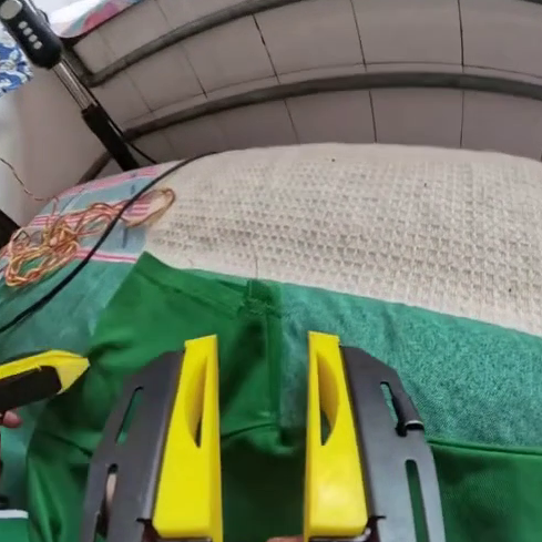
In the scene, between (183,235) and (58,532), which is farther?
(183,235)

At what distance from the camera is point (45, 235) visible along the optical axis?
632 mm

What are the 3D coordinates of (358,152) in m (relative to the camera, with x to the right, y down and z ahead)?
(0.122, -0.173, 0.432)

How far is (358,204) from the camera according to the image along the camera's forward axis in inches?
14.02

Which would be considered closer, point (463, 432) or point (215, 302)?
point (463, 432)

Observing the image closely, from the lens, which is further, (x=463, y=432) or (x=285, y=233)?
(x=285, y=233)

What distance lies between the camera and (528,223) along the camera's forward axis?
266 millimetres

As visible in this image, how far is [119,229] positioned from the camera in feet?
1.673

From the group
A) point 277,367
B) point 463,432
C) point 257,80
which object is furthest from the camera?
point 257,80

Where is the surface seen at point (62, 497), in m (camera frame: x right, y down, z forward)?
(-0.227, 0.225, 0.226)

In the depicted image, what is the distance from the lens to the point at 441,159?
373 millimetres

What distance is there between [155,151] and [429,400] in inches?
60.01

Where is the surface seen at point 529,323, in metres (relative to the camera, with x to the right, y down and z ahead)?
(0.207, 0.028, 0.200)

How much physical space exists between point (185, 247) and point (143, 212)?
15.4 cm

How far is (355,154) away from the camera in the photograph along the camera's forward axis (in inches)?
16.91

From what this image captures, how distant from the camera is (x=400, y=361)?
0.203m

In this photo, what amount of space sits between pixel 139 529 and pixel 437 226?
33.7cm

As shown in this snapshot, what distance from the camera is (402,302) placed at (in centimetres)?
25.5

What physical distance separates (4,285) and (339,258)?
2.372 feet

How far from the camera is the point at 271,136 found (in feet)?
3.874

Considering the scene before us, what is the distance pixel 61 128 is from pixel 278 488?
1.512 meters

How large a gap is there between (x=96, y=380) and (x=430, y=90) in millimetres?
1072

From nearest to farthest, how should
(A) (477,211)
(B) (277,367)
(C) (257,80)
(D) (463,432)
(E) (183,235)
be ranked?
(D) (463,432) < (B) (277,367) < (A) (477,211) < (E) (183,235) < (C) (257,80)
